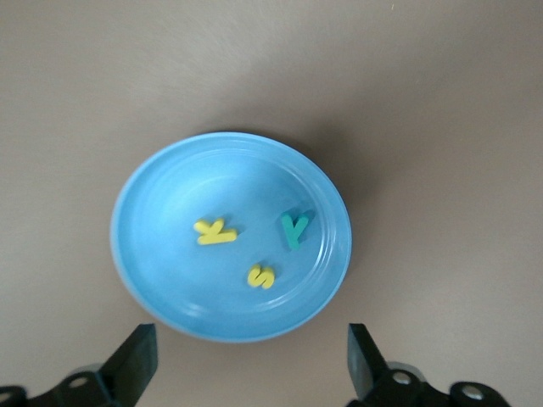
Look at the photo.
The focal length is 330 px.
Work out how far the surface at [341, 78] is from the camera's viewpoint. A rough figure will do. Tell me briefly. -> Roughly 25 centimeters.
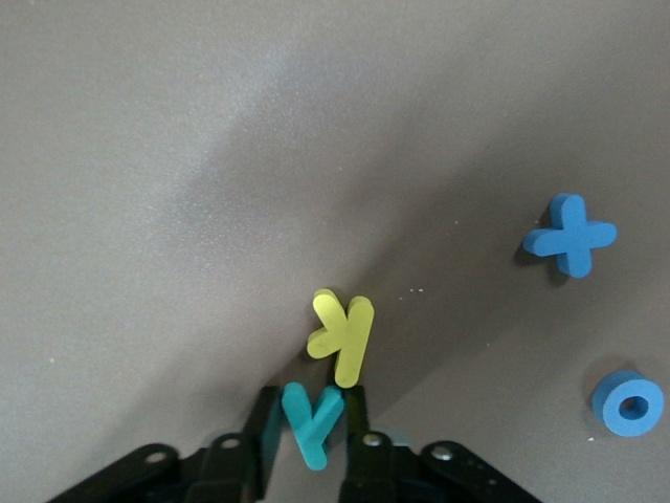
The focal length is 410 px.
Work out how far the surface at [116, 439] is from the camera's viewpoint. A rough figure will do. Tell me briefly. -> Roughly 16 centimeters.
